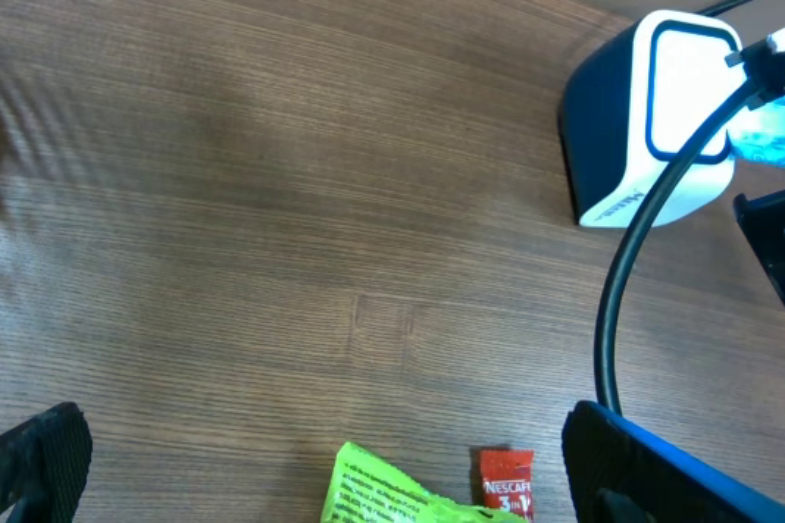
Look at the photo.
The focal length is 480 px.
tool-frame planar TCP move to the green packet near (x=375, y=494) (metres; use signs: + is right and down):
+0.02, +0.15
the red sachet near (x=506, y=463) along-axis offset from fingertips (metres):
0.13
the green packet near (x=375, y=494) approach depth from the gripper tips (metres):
0.10
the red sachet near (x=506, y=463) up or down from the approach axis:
down
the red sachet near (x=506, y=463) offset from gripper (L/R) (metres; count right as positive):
+0.11
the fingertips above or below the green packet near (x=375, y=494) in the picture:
above
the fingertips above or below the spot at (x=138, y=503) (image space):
above
